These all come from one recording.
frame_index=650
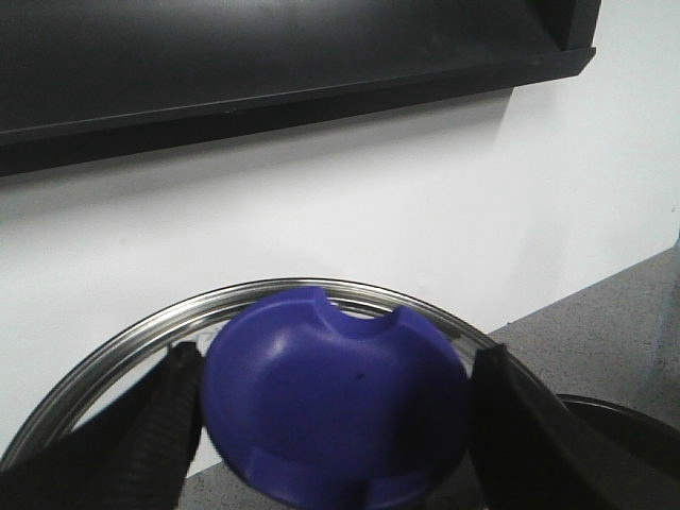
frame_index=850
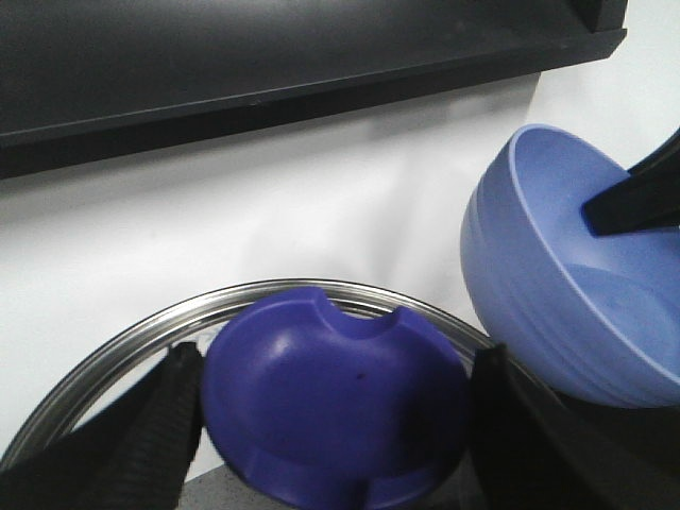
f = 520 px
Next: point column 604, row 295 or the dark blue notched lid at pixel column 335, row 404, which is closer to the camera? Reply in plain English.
Closer: the dark blue notched lid at pixel column 335, row 404
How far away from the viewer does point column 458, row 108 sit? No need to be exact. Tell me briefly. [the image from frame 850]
0.47 metres from the camera.
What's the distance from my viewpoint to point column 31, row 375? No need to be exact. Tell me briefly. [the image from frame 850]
0.35 metres from the camera.
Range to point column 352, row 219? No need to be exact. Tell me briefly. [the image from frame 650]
Looks like 0.46 metres.
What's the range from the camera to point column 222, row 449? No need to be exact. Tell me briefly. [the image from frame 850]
Roughly 0.11 metres.
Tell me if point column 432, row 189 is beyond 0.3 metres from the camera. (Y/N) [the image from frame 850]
Y
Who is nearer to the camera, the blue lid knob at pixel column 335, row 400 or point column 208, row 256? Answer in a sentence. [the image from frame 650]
It's the blue lid knob at pixel column 335, row 400.
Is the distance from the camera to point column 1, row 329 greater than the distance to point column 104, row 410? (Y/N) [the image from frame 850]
Y
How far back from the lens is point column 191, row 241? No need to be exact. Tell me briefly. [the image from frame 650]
Estimated at 0.38 metres.
